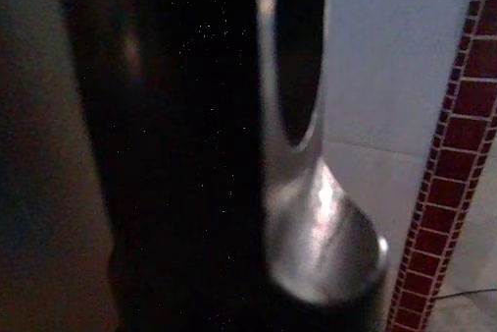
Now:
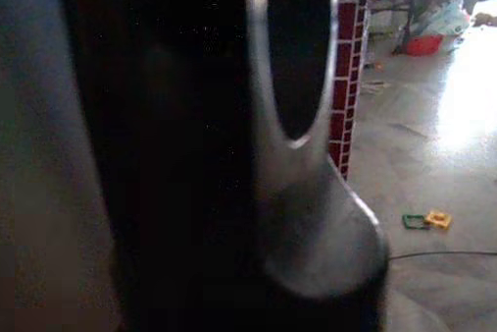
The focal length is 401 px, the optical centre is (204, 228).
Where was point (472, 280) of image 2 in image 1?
out of view
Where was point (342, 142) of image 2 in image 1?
[478, 154]
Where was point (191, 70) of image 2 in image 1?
moved
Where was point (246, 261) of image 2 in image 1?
on the gripper
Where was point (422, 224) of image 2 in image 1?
out of view
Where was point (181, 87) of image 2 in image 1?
moved
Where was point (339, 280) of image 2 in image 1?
on the gripper
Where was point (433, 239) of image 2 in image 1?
out of view
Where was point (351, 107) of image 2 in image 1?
out of view
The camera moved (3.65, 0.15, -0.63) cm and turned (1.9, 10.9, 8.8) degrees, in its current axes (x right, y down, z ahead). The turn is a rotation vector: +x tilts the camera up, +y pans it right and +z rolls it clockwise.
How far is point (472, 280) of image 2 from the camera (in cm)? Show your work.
Match in image 1: out of view, so can't triangulate
Depth by eye ≈ 104.4 cm
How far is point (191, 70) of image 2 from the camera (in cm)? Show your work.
Match in image 1: it moved, so can't triangulate
Depth by eye ≈ 8.6 cm
